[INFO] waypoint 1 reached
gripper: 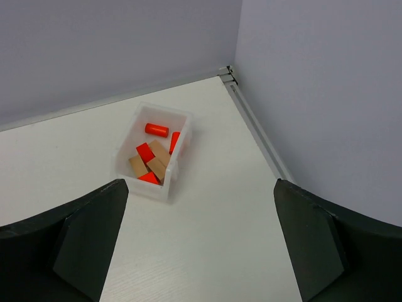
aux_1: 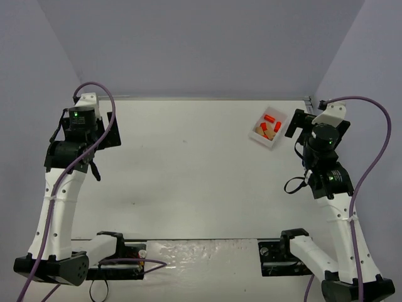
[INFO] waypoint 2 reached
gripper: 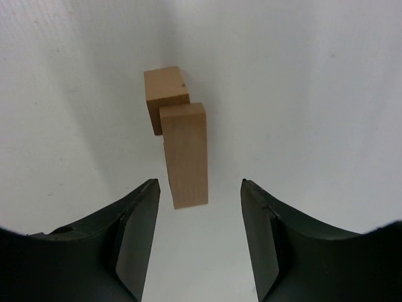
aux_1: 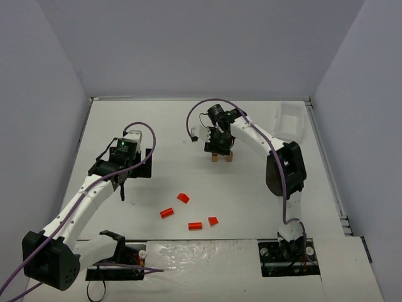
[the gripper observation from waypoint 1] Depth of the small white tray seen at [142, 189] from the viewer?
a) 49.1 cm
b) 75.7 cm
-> a
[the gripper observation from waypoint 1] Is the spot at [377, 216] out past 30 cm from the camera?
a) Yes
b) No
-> a
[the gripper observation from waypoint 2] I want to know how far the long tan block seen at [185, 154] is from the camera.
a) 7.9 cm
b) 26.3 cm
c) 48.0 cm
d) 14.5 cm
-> d
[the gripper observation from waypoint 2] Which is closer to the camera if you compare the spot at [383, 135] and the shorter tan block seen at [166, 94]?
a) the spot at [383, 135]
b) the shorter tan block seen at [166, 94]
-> b
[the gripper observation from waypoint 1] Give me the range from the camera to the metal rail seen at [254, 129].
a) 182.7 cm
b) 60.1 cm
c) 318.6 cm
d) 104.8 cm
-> b
